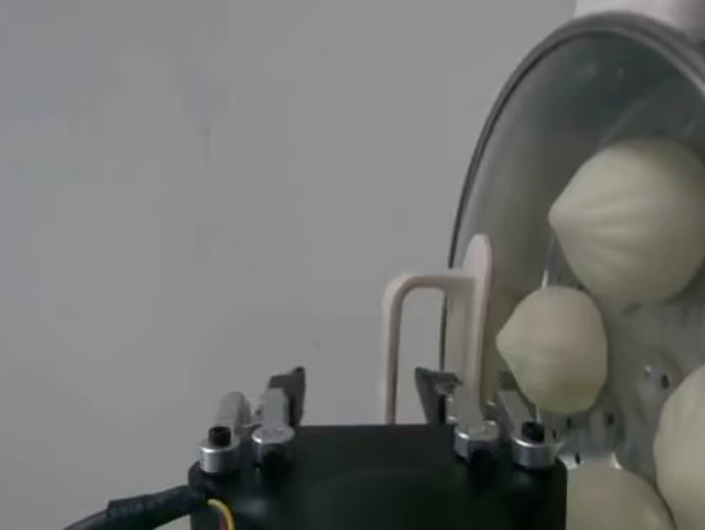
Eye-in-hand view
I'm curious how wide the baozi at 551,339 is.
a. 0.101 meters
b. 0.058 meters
b
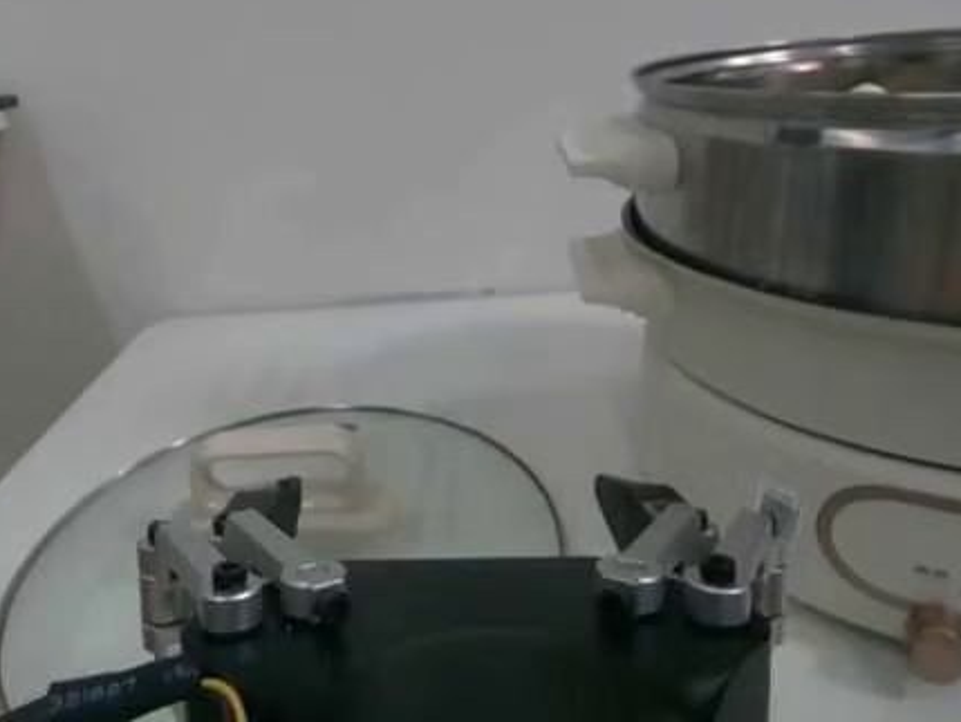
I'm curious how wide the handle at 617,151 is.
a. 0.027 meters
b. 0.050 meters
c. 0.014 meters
b
